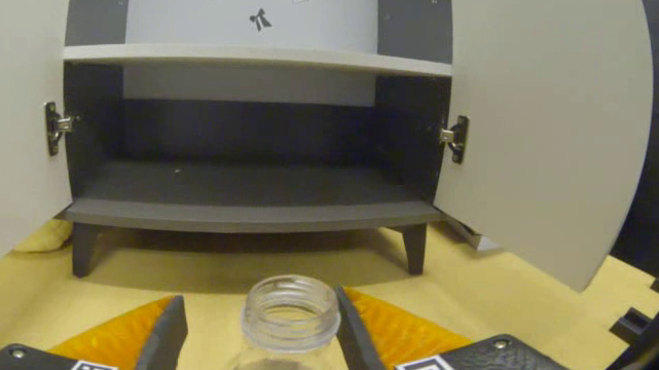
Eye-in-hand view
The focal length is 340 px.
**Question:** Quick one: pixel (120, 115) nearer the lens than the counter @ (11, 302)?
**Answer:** No

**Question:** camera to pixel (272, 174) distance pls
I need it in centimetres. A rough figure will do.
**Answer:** Around 55 centimetres

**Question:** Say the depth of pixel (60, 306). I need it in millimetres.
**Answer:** Around 302 millimetres

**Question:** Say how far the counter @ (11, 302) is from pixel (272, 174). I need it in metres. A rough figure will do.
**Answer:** Around 0.48 metres

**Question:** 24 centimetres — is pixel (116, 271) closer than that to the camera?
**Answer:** No

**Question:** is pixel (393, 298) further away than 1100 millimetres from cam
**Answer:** No

